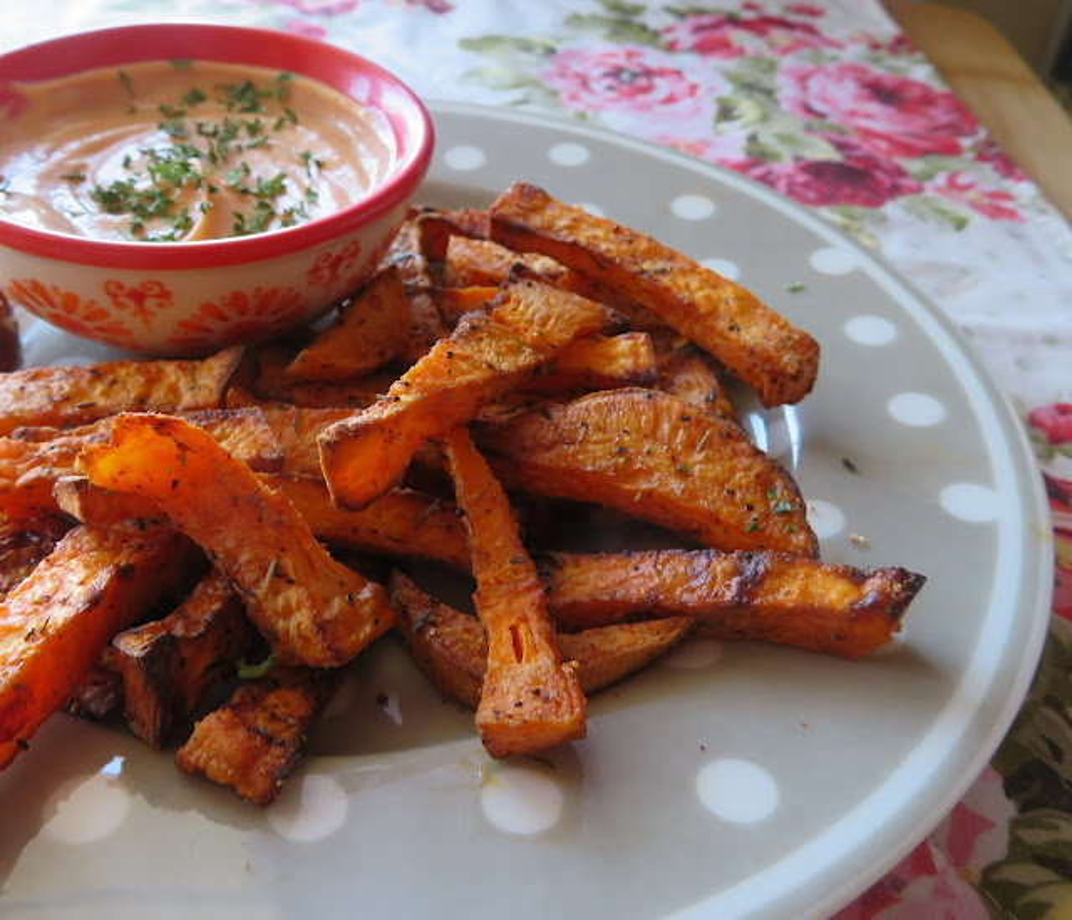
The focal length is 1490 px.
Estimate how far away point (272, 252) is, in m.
0.333
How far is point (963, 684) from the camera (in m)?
0.286
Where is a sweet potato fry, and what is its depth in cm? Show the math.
Location: (736, 597)
Endpoints: (545, 580), (907, 607)
Size in pixels = sqrt((907 - 545)**2 + (607 - 580)**2) = 363 px
Physical size ~ 7.0 cm
Distance from the camera = focal length * physical size / size in pixels = 1490 * 7.0 / 363 = 28.7 cm
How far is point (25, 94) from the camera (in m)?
0.377
